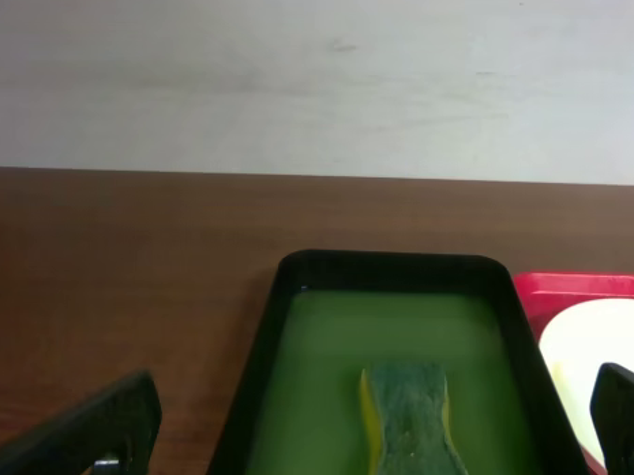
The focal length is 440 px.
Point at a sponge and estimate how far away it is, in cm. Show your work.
Location: (402, 388)
Opposite edges: (366, 427), (447, 418)
Span in pixels = sqrt((447 - 366)**2 + (427 - 418)**2) = 81 px
Actual span ~ 4.8 cm
Depth = focal length * actual span / span in pixels = 440 * 4.8 / 81 = 26.1 cm
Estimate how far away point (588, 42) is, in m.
0.54
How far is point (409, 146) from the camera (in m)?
0.60
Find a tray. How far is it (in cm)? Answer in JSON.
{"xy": [364, 307], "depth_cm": 37.2}
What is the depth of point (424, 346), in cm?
33.8
